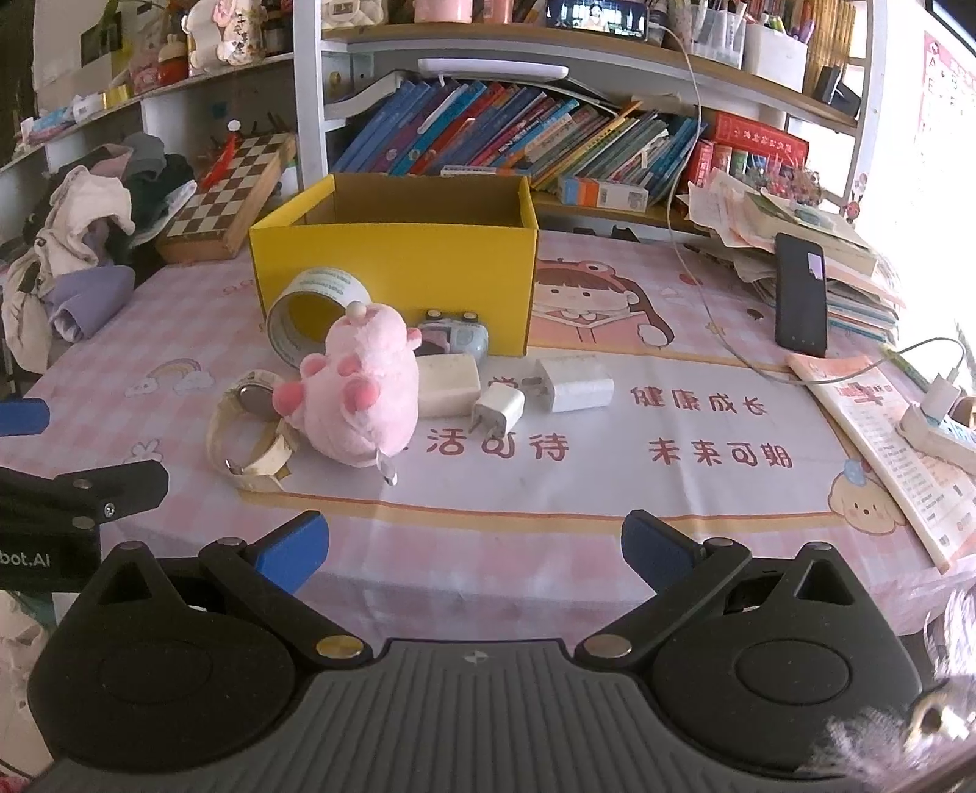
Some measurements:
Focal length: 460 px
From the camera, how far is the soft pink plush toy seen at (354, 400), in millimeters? 247 millimeters
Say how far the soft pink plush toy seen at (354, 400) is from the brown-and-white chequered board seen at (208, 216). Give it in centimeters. 54 centimeters
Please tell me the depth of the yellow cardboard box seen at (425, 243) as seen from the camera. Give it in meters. 0.33 meters
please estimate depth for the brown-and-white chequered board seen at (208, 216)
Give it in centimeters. 56 centimeters
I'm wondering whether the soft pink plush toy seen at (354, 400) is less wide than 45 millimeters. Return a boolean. False
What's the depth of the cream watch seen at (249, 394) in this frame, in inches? 12 inches
